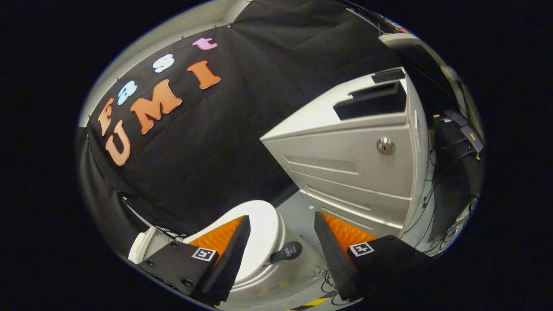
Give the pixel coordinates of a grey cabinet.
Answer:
[354, 164]

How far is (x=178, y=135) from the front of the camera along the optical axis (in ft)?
2.50

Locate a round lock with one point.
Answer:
(385, 146)

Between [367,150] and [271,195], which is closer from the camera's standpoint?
[367,150]

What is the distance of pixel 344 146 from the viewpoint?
19.1 centimetres

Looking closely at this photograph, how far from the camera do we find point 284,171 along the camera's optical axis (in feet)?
3.80

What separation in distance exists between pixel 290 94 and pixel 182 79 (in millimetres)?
869

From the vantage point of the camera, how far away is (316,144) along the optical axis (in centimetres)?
23.9

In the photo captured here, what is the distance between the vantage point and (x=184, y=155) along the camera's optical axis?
31.93 inches

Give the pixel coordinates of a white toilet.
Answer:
(263, 242)

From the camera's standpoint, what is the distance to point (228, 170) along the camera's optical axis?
0.97 metres

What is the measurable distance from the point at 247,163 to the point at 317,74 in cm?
93.8

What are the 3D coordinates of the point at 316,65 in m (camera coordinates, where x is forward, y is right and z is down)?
(0.794, 0.258, -0.806)

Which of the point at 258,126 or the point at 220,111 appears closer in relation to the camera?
the point at 220,111

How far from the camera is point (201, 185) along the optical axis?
2.988ft

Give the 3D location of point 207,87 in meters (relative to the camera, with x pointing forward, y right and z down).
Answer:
(0.762, -0.517, -0.595)

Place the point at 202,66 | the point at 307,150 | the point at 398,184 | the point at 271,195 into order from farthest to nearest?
the point at 271,195 > the point at 202,66 > the point at 307,150 > the point at 398,184

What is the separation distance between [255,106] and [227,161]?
1.606ft

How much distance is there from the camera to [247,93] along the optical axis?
892 mm

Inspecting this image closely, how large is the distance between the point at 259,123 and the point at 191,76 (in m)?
0.69
